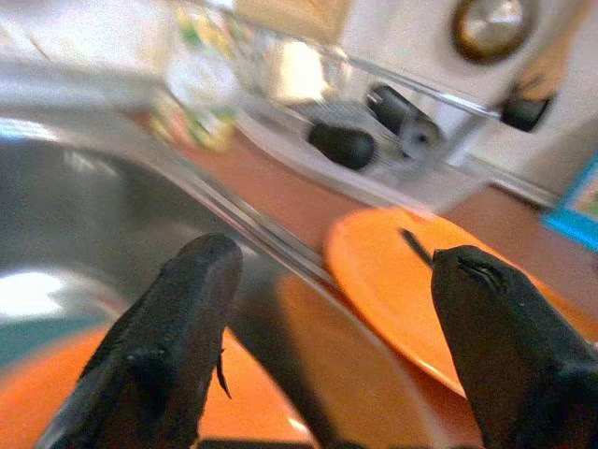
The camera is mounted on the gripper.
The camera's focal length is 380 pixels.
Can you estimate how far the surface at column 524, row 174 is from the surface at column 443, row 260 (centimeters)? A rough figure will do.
73
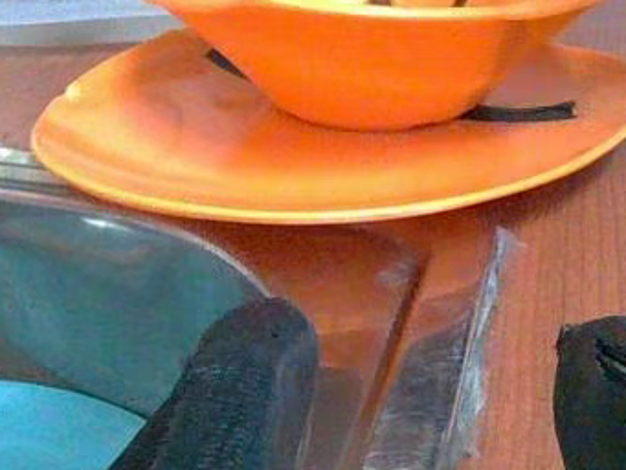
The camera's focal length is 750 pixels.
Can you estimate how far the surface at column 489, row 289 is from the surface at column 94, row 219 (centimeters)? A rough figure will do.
14
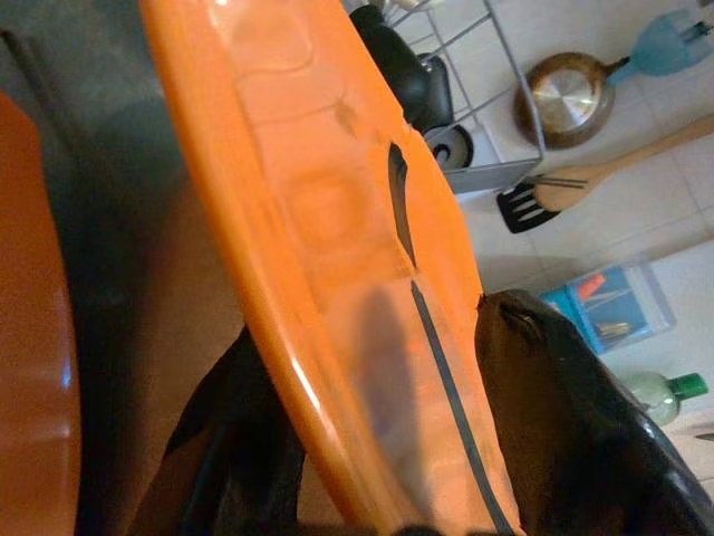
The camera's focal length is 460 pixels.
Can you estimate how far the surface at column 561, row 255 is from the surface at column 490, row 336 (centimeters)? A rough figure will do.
68
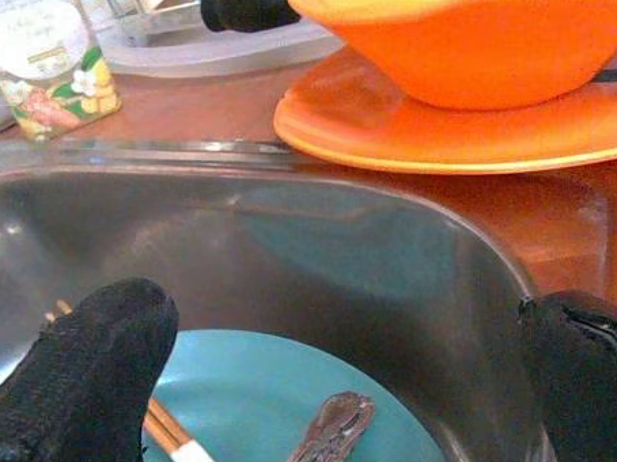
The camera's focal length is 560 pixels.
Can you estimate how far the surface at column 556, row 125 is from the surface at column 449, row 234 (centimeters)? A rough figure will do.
7
